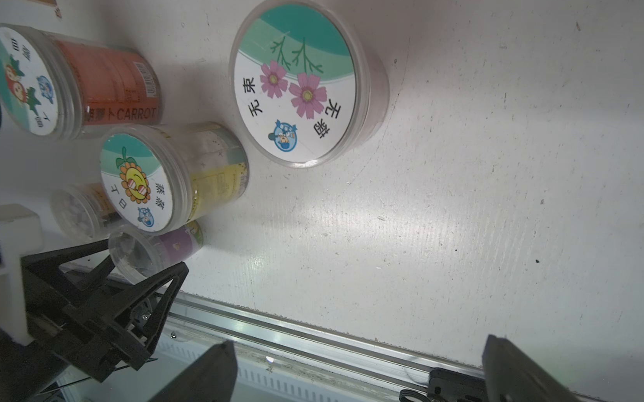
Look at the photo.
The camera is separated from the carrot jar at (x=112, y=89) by 24.9 cm.
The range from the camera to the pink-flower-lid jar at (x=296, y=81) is 14.3 cm.
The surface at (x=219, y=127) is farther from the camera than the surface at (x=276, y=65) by 11.9 cm.
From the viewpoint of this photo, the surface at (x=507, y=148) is 18.4 cm away.
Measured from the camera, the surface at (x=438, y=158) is 20.5 cm away.
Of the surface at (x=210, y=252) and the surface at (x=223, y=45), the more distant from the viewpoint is the surface at (x=210, y=252).
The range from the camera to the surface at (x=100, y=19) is 28.8 cm.
